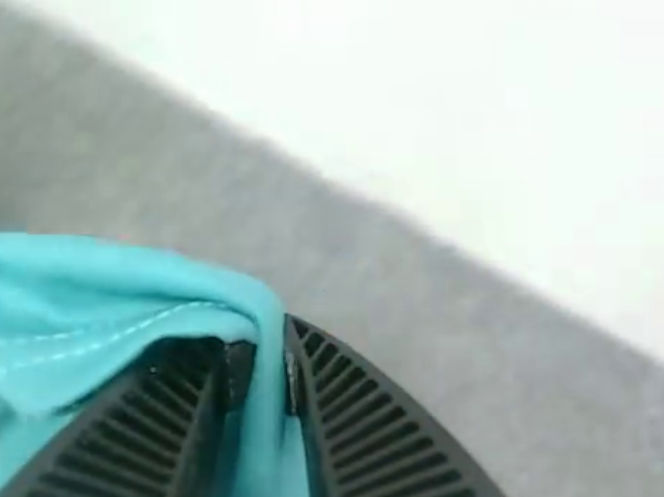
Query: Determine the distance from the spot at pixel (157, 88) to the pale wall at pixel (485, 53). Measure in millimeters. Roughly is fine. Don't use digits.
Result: one hundred eighty-nine millimetres
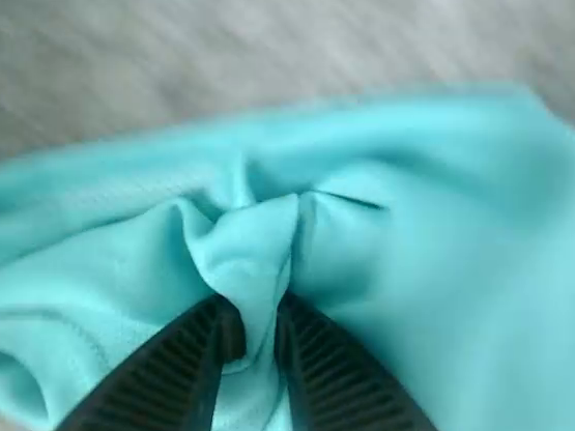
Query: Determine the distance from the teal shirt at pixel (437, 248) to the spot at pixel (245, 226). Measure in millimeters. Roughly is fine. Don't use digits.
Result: forty-eight millimetres
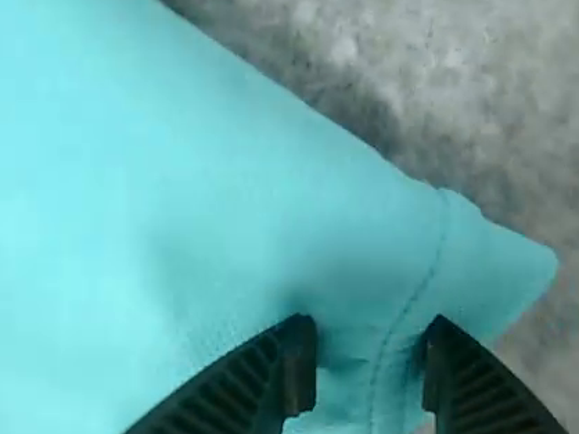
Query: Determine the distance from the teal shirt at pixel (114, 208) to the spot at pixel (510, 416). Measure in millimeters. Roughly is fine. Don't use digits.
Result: seventy-nine millimetres
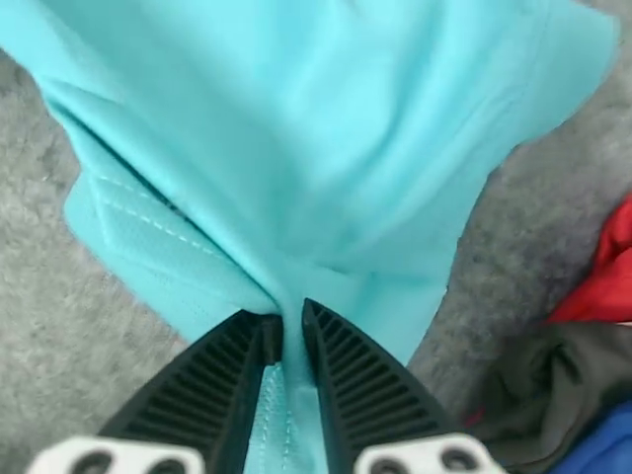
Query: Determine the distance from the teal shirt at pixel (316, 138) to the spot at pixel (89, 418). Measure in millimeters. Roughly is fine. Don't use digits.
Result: one hundred fifty-nine millimetres
